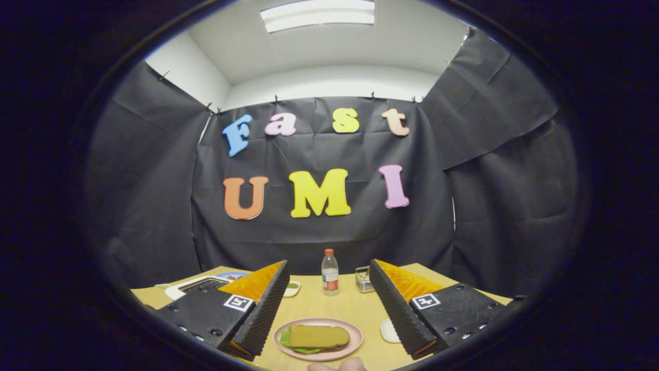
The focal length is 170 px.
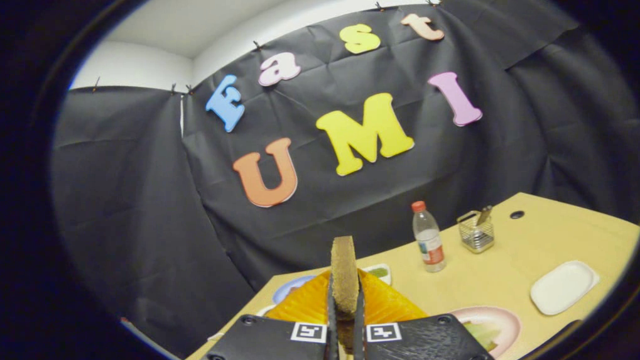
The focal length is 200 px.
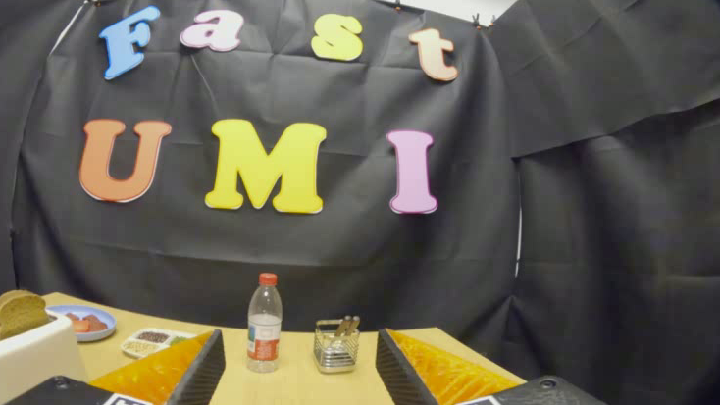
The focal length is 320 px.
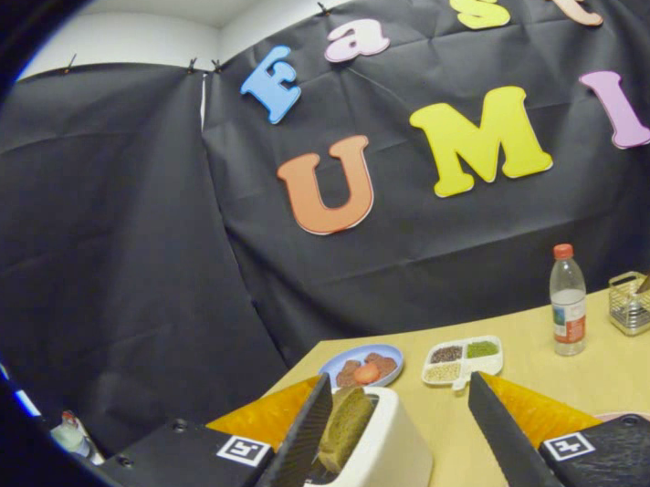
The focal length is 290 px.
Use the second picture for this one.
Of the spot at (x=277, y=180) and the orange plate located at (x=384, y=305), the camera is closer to the orange plate located at (x=384, y=305).
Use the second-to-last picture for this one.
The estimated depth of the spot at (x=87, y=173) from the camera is 72.9 cm.
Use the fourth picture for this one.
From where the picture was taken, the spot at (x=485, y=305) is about 75.2 cm away.
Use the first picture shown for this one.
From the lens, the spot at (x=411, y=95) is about 123.4 cm away.
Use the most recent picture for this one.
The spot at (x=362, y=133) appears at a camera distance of 86.1 cm.
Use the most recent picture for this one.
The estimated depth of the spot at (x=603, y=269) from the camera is 57.8 cm.
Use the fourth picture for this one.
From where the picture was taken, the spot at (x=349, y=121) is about 87.6 cm away.
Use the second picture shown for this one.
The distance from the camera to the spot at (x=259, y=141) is 96.8 cm.
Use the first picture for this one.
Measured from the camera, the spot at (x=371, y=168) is 106.9 cm away.
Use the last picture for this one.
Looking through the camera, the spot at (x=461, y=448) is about 27.4 cm away.
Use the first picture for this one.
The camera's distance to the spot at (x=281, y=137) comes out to 108.2 cm.
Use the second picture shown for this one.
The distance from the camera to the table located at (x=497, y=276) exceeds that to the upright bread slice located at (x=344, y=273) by 14.8 cm.
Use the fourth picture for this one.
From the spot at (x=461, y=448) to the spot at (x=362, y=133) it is 93.3 cm.
